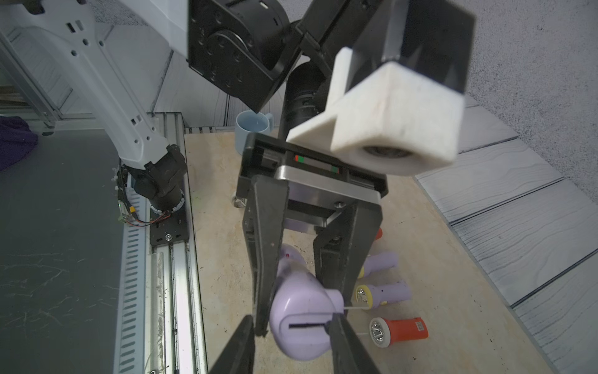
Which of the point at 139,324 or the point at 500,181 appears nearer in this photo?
the point at 139,324

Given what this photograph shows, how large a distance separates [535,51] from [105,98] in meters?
0.813

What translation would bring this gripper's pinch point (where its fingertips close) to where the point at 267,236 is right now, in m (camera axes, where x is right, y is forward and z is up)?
(-0.016, 0.019, 0.032)

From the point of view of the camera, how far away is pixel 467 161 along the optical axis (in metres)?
0.599

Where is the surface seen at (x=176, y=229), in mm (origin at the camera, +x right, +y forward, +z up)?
(-254, 445, -60)

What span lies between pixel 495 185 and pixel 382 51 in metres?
0.703

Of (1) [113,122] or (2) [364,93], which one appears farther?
(1) [113,122]

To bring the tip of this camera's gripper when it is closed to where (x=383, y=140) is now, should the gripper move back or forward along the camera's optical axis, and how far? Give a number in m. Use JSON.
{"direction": "back", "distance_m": 0.038}

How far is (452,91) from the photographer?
0.060 meters

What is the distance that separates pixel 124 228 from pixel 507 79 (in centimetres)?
93.3

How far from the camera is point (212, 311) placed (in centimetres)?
39.0

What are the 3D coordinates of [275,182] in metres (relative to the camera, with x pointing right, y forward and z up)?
(-0.012, 0.119, 0.009)

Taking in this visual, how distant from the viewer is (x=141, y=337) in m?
0.348

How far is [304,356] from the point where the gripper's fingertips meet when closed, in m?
0.028

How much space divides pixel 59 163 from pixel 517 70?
1.079 metres

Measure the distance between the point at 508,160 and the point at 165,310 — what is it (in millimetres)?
835

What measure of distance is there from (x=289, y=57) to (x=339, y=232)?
13.2 centimetres

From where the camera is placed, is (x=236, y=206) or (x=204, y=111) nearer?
(x=236, y=206)

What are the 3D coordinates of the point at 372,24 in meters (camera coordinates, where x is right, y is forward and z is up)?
(0.025, 0.069, 0.053)

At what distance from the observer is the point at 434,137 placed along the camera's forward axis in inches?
2.30

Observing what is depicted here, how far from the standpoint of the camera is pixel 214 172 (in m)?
0.552

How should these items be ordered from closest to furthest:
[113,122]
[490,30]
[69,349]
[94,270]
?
[113,122] < [69,349] < [94,270] < [490,30]

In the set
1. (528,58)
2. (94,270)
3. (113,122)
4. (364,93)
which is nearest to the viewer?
(364,93)

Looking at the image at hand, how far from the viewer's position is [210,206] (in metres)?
0.500

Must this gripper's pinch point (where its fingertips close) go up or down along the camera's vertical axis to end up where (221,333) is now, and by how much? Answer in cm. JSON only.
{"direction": "down", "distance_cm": 17.3}

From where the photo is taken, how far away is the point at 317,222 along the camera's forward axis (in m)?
0.171

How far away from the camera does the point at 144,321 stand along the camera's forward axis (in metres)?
0.360
